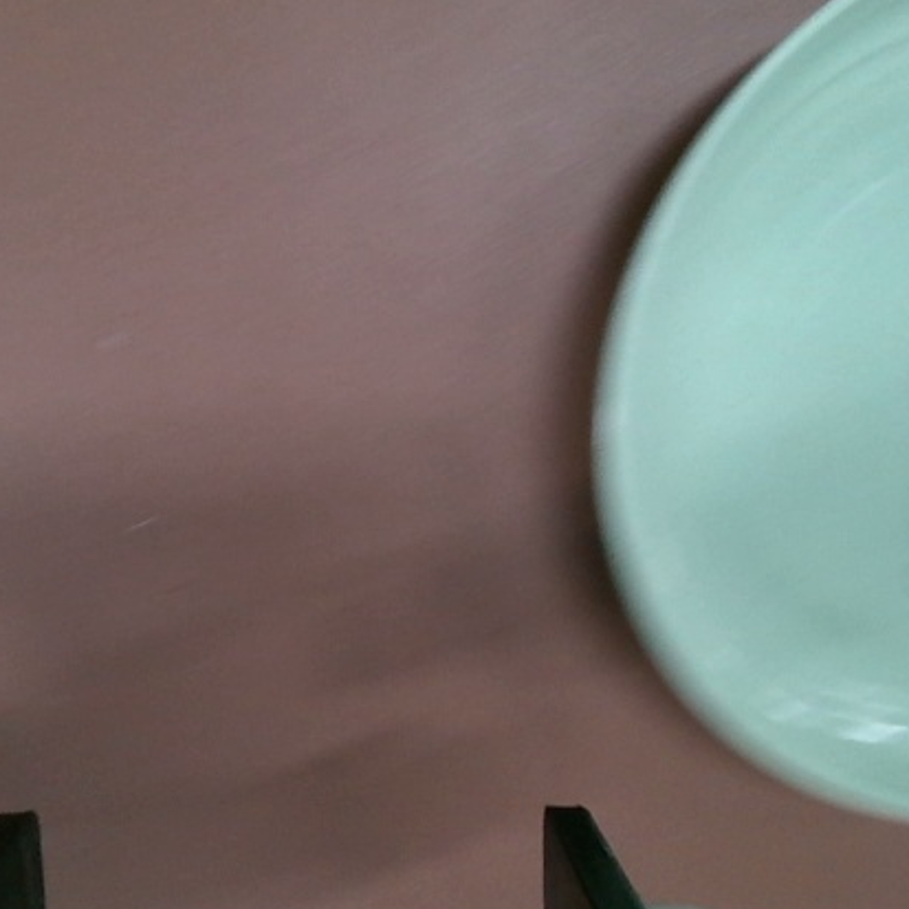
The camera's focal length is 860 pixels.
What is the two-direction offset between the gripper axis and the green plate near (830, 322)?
right by 12.5 cm, then up by 10.0 cm
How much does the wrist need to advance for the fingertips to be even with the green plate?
4.6 cm
